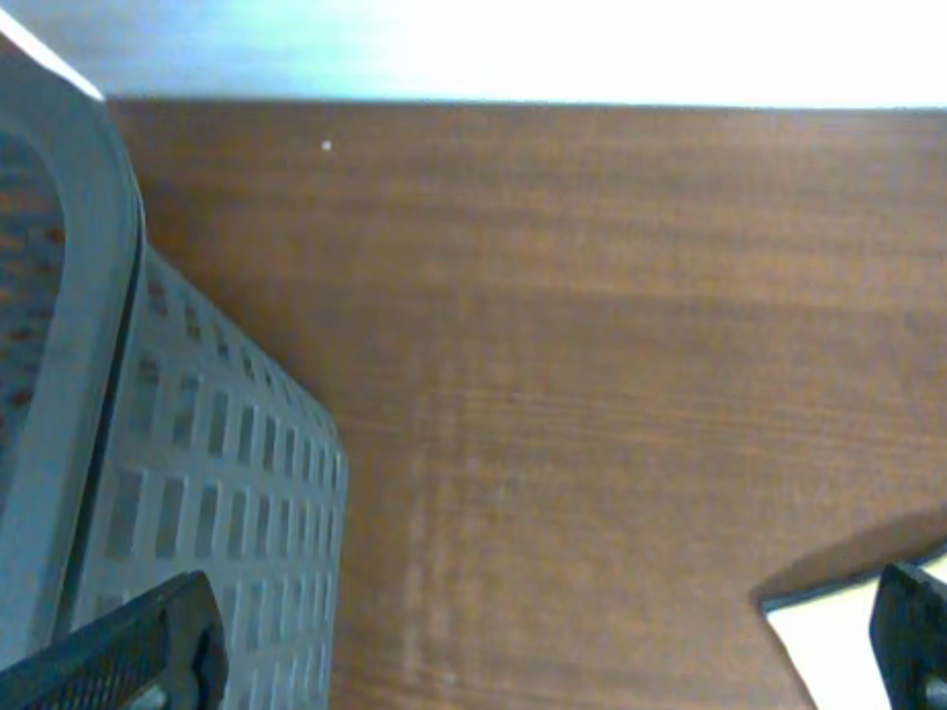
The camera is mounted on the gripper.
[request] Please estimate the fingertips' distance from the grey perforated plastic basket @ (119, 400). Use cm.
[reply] 14.3 cm
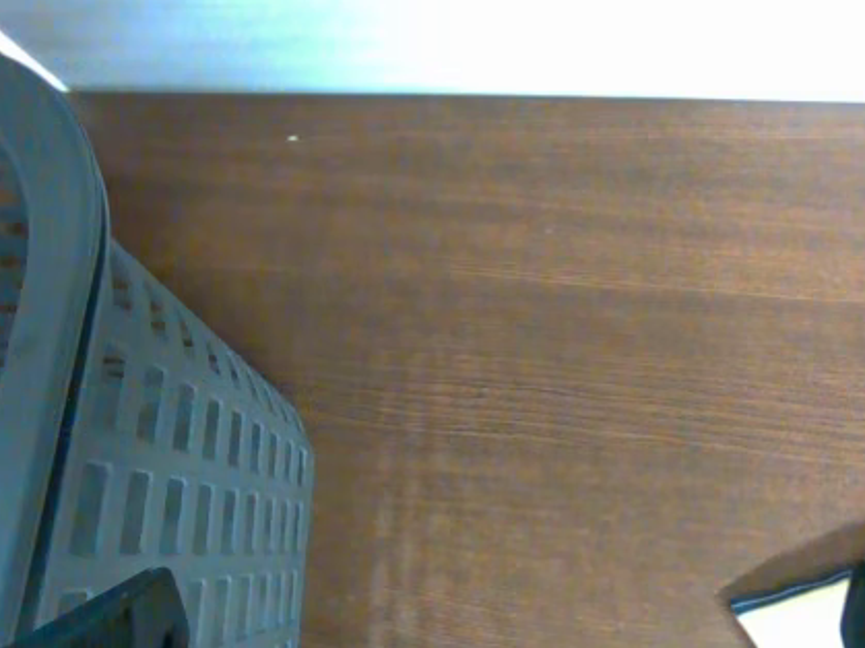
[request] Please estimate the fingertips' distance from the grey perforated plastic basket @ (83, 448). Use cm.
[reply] 15.6 cm
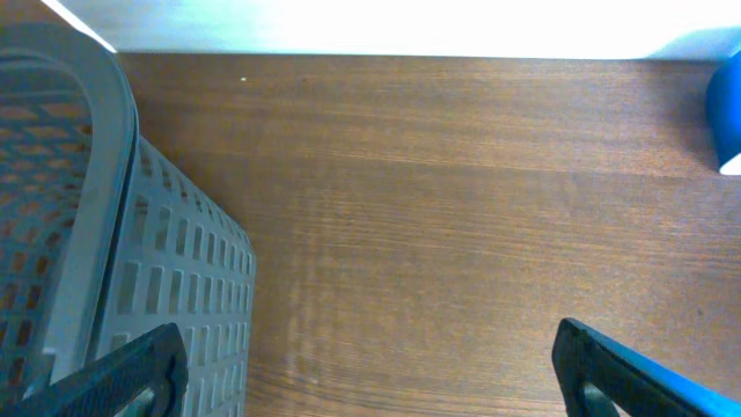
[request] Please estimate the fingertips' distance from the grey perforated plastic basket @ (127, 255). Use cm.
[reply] 15.7 cm
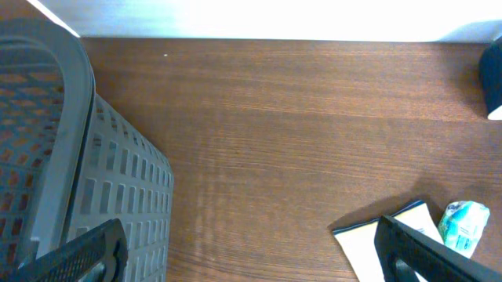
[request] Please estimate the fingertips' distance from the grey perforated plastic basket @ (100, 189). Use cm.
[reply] 17.2 cm
